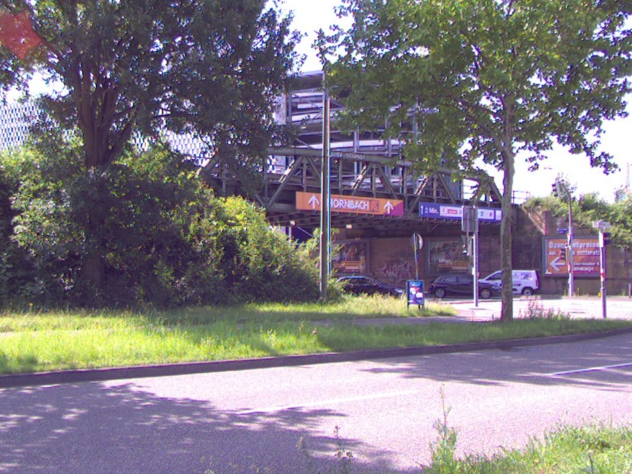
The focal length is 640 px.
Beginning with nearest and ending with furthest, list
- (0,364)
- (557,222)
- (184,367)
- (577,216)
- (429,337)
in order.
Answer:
(0,364) → (184,367) → (429,337) → (557,222) → (577,216)

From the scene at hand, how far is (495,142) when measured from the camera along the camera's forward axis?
19.4 metres

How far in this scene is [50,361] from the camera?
28.7 ft

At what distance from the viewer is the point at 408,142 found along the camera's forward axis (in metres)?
21.6

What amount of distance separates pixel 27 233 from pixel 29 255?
2.44 metres

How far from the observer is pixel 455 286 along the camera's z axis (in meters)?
42.1

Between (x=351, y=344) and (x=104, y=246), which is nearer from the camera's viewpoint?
(x=351, y=344)

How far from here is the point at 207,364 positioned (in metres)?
10.3

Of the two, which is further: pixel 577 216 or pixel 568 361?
pixel 577 216

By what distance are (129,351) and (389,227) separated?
1835 inches

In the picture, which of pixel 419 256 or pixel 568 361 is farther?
pixel 419 256

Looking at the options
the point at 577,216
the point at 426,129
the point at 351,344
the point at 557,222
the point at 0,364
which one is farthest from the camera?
the point at 577,216

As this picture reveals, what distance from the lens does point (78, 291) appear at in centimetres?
2120

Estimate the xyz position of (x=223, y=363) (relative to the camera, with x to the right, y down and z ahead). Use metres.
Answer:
(-1.55, 2.02, 10.44)

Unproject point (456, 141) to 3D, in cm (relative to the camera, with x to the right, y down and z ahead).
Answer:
(420, -280, 2081)

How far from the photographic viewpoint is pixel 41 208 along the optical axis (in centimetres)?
1892

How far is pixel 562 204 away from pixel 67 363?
158ft

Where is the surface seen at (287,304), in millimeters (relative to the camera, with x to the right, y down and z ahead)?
(-1116, 2402, 23685)

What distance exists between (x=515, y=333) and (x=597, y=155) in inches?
330

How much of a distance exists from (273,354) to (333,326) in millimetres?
3509

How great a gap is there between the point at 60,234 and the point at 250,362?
1219 cm

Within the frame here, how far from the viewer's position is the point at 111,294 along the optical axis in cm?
2119

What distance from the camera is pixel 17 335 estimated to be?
1041 cm
